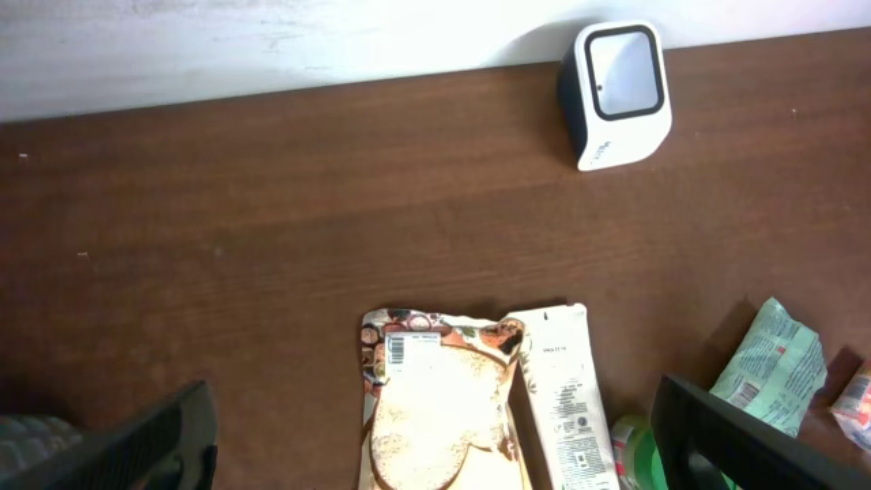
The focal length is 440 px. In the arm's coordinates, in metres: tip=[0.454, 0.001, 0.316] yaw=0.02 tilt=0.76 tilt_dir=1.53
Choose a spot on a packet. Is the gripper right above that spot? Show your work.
Packet: pixel (440, 358)
Going straight down, the gripper lands at: (418, 389)
Error right in the image ≈ 0.019 m
Error up in the image ≈ 0.026 m
Image right, in the arm's axes = (cos(yaw), sin(yaw)) = (cos(0.02), sin(0.02)) = (1.000, 0.020)
Image up, in the arm's axes = (-sin(yaw), cos(yaw)) = (-0.020, 1.000)
Move = error right × image right + error up × image up = 0.019 × (1.000, 0.020) + 0.026 × (-0.020, 1.000) = (0.018, 0.026) m
Target = tip + move = (0.454, 0.001) + (0.018, 0.026) = (0.472, 0.027) m
Length of the move = √(0.018² + 0.026²) = 0.032 m
Lined up (within 0.02 m)? 0.032 ≥ 0.02, so no
